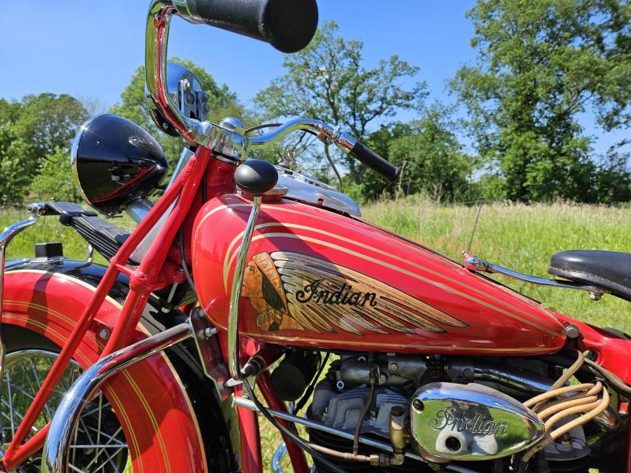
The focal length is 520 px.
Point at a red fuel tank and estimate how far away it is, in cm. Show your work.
Location: (355, 286)
Edge pixels: (195, 247), (562, 336)
Size in the image = √((562 - 195)² + (336 - 247)²) = 378 px
Actual size ≈ 54.8 cm
Distance from the camera = focal length · actual size / size in the image = 520 · 54.8 / 378 = 75.4 cm
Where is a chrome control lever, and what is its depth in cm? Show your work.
Location: (254, 188)
Edge pixels: (231, 375), (257, 160)
Size in the image = √((257 - 231)² + (375 - 160)²) = 217 px
Actual size ≈ 29.1 cm
Distance from the camera = focal length · actual size / size in the image = 520 · 29.1 / 217 = 69.7 cm
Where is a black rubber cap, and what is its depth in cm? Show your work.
Location: (256, 177)
Edge pixels: (234, 177), (277, 176)
Size in the image = √((277 - 234)² + (177 - 176)²) = 43 px
Actual size ≈ 5.7 cm
Distance from the camera = focal length · actual size / size in the image = 520 · 5.7 / 43 = 68.9 cm
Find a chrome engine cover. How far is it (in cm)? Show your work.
Location: (470, 423)
Edge pixels: (410, 415), (544, 430)
Size in the image = √((544 - 410)² + (430 - 415)²) = 135 px
Actual size ≈ 18.6 cm
Distance from the camera = focal length · actual size / size in the image = 520 · 18.6 / 135 = 71.6 cm
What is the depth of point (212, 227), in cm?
79.4
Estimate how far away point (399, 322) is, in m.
0.75
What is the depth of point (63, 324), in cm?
96.4
